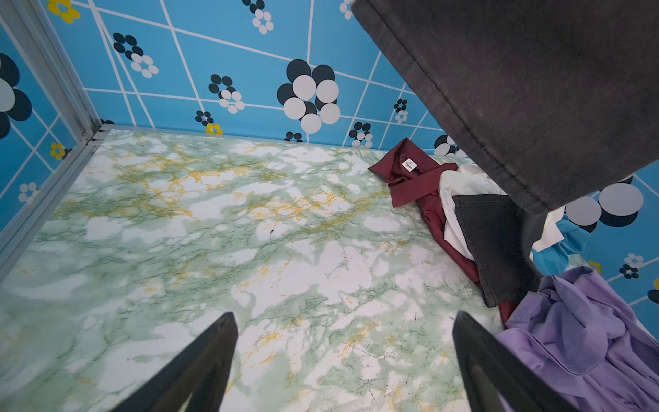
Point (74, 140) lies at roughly 17.4 in from the camera.
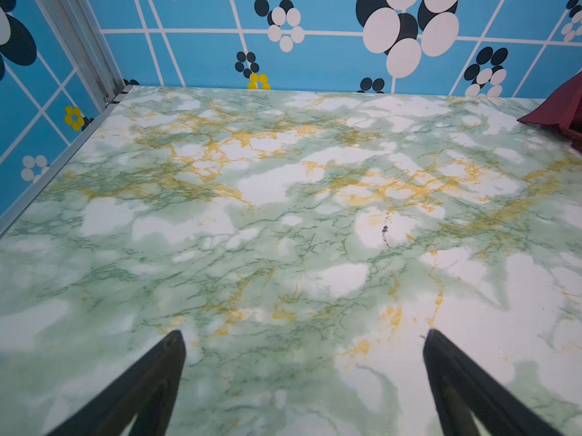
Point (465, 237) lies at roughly 8.6 in from the camera.
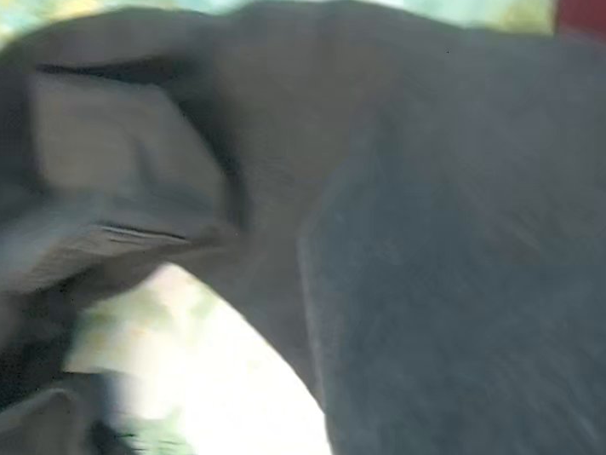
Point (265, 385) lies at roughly 12.3 in from the camera.
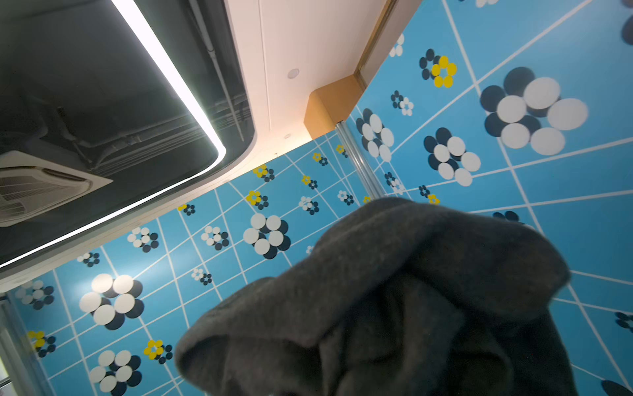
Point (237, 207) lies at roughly 30.3 in from the camera.
